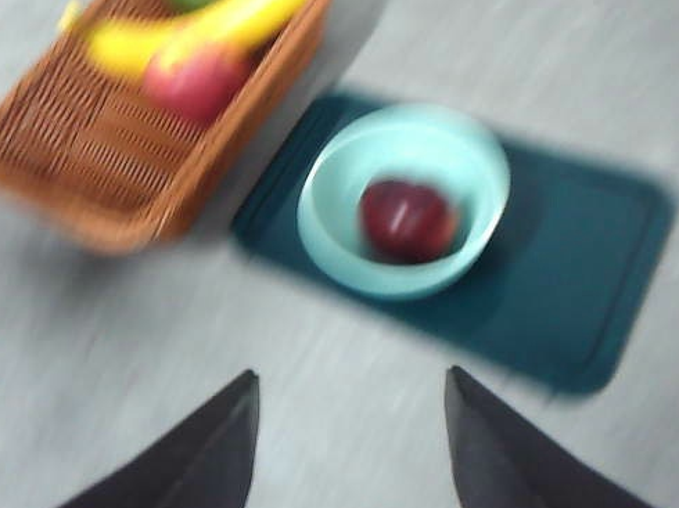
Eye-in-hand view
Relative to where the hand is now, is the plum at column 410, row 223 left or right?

right

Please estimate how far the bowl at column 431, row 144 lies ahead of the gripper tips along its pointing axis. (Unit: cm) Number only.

29.1

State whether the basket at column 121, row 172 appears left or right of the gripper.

left

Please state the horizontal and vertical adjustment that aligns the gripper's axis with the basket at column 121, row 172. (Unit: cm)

left: 18.0, then down: 5.8

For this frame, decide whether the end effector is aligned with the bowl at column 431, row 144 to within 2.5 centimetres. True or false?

false

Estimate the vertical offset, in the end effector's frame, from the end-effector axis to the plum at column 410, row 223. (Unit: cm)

down: 5.0

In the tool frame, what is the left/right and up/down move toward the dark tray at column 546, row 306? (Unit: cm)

right: 11.9, then down: 10.3

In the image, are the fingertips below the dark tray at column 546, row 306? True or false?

true

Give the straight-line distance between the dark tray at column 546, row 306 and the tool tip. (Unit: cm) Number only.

28.1

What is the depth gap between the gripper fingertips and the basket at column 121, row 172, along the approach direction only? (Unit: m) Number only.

0.377

